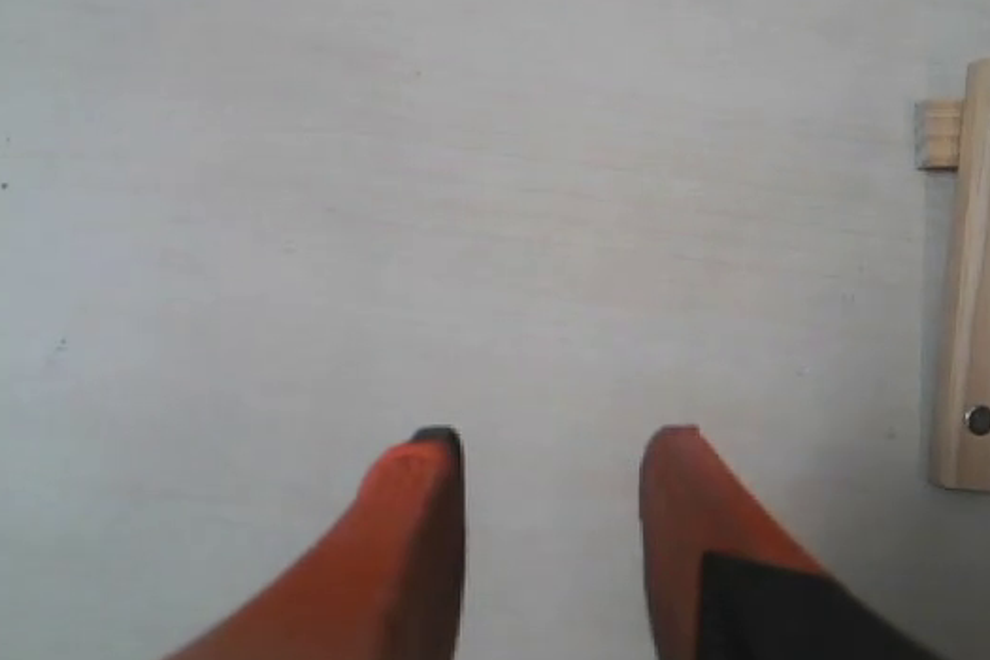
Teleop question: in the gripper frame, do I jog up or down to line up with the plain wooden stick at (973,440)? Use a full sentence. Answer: In gripper coordinates, pointing straight at the plain wooden stick at (973,440) requires the gripper to move down.
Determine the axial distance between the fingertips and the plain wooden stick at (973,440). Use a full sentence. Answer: The forward offset of the plain wooden stick at (973,440) from the gripper's fingertips along the tool axis is 10.2 cm.
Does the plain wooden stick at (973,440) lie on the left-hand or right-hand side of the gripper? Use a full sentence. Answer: Measured against the claw, the plain wooden stick at (973,440) lies right.
